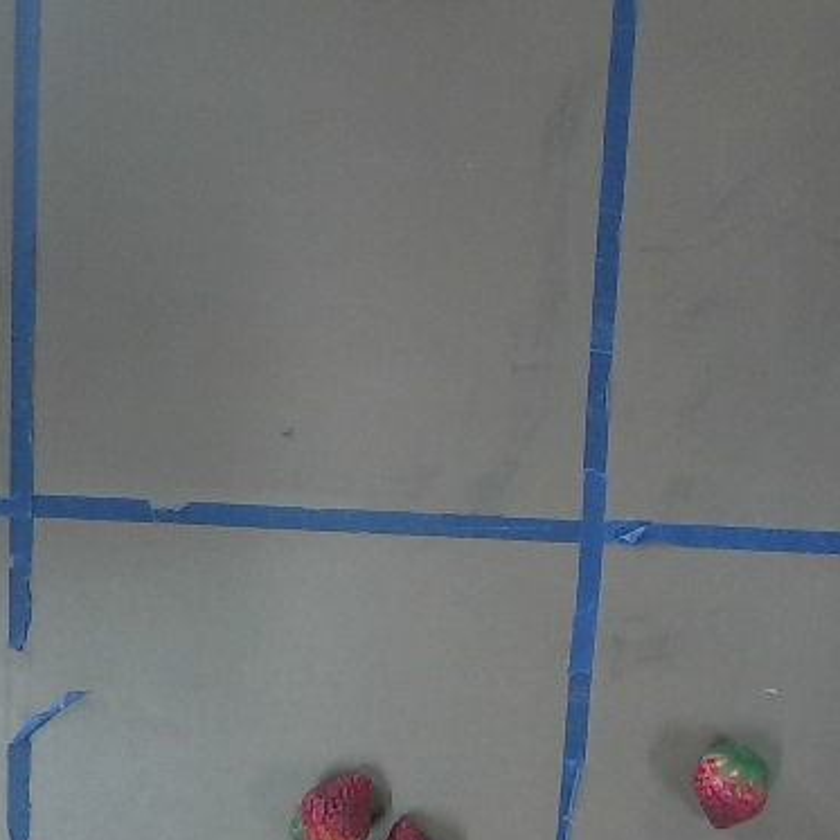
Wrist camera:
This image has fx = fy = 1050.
- the red strawberry at <733, 778> real width: 3.1 centimetres
- distance from camera to the red strawberry at <733, 778>: 43.7 centimetres
